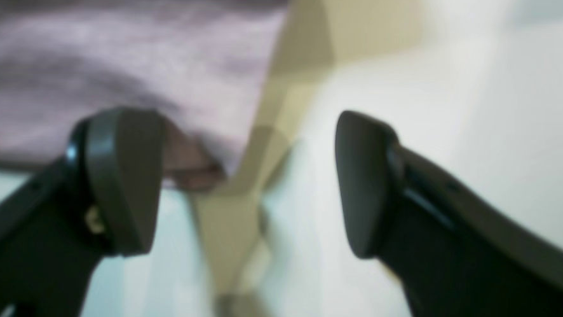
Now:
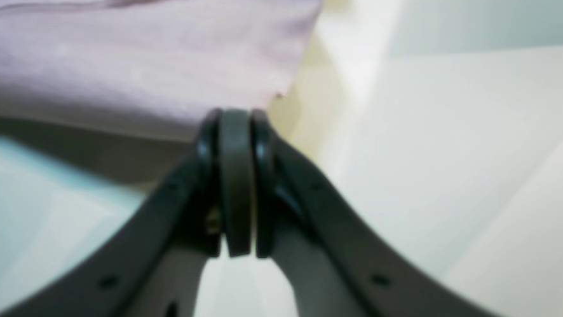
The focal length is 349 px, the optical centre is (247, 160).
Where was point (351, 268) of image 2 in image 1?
on the gripper
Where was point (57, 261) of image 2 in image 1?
out of view
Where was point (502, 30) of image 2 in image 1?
out of view
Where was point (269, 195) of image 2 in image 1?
on the gripper
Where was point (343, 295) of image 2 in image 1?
on the gripper
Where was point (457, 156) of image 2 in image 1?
out of view
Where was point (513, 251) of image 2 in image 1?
out of view
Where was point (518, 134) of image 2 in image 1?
out of view
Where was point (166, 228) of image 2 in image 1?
on the gripper
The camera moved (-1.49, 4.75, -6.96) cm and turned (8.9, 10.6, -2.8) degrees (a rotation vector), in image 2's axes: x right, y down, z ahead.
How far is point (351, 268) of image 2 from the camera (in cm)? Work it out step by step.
In image 1: it moves with the camera, so can't triangulate
Depth ≈ 6.0 cm
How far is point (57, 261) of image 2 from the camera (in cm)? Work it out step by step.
In image 1: out of view, so can't triangulate
Depth ≈ 18.2 cm
